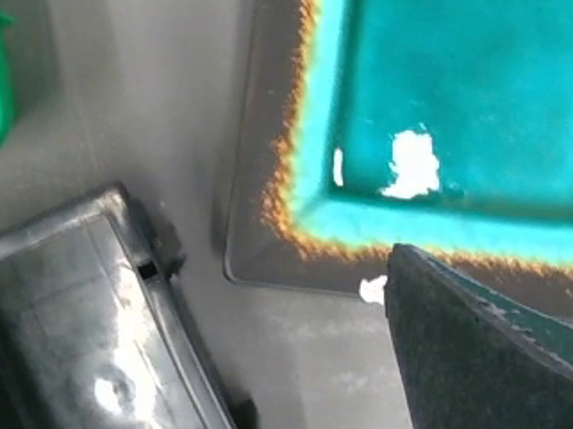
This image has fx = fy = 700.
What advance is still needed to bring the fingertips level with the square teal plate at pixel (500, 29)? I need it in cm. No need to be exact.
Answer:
About 17 centimetres
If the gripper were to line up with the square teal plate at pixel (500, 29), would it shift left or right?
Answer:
Right
